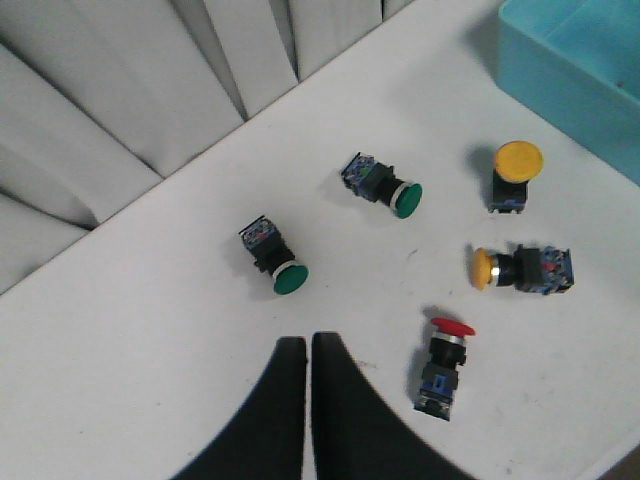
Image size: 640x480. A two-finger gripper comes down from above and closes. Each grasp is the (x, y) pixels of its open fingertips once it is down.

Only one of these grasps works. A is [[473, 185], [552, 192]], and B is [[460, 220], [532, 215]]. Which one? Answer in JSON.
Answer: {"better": "A", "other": "misses"}

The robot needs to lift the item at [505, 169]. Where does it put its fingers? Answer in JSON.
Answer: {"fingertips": [[479, 168], [548, 183]]}

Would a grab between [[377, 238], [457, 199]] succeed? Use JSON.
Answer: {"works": false, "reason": "slips"}

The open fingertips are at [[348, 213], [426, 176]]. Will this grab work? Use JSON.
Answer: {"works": true}

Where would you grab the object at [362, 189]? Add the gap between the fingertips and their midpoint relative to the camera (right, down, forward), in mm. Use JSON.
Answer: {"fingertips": [[366, 211], [399, 168]], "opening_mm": 60, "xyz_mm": [66, -30, 517]}

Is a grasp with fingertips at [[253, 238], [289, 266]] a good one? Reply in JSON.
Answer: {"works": false, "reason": "too_narrow"}

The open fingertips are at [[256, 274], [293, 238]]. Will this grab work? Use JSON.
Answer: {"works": true}

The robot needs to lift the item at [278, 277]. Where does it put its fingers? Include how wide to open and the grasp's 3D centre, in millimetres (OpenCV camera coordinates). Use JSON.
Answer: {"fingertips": [[251, 275], [298, 240]], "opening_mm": 61, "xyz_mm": [-48, 42, 514]}

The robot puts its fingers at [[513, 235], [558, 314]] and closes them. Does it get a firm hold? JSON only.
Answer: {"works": true}

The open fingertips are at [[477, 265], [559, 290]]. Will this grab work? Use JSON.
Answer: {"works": false, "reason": "too_narrow"}

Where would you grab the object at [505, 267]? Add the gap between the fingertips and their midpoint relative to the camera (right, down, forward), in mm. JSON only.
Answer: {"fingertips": [[516, 241], [521, 303]], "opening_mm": 59, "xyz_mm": [183, 50, 455]}

